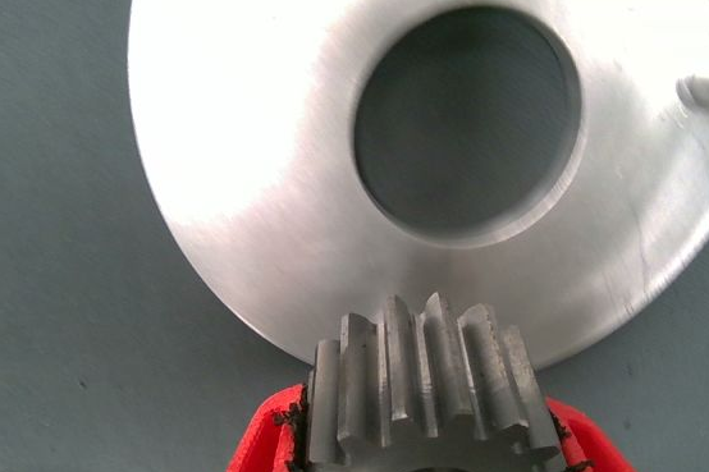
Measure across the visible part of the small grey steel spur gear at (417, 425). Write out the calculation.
Actual size ≈ 3.8 cm
Endpoints: (307, 463), (538, 384)
Apparent size = sqrt((538 - 307)^2 + (463 - 384)^2) = 244 px
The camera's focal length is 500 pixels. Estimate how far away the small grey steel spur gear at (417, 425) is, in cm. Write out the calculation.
Distance from the camera = focal length * actual size / apparent size = 500 * 3.8 / 244 = 7.8 cm
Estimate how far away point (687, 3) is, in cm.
9.3
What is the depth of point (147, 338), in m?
0.128
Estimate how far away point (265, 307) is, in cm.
11.9
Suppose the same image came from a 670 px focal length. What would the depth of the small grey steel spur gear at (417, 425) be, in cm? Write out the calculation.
Distance from the camera = focal length * actual size / apparent size = 670 * 3.8 / 244 = 10.4 cm
